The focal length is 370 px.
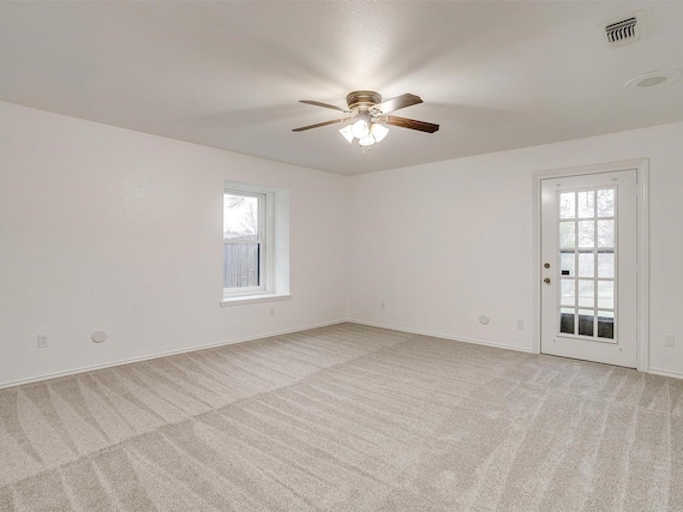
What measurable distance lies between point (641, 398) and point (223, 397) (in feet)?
11.3

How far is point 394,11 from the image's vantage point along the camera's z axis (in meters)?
1.89

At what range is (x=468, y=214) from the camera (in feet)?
16.1

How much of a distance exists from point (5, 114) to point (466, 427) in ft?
14.7

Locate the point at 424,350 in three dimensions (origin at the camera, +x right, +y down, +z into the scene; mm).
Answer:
(1017, 1156, 4507)

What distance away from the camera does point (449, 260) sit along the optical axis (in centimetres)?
510

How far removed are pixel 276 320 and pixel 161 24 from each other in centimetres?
394

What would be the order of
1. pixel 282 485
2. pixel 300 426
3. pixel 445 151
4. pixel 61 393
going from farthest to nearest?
pixel 445 151 → pixel 61 393 → pixel 300 426 → pixel 282 485

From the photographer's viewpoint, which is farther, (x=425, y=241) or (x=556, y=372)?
(x=425, y=241)

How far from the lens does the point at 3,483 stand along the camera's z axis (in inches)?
77.9

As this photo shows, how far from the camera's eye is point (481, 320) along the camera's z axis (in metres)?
4.78

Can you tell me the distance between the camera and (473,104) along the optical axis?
10.1ft

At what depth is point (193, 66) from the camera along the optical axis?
2526mm

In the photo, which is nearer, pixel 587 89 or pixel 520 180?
pixel 587 89

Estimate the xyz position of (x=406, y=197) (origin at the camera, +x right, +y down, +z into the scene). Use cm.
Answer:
(99, -89, 558)

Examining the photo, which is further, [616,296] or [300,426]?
[616,296]

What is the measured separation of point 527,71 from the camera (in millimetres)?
2474

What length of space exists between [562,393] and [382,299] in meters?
3.08

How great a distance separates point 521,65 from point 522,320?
3073 millimetres

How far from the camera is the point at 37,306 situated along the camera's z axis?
3456mm

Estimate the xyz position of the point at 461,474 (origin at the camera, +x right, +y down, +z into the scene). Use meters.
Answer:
(0.66, 1.19, 2.01)

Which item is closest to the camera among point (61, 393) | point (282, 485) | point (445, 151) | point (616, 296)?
point (282, 485)

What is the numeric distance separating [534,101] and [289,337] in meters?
3.98
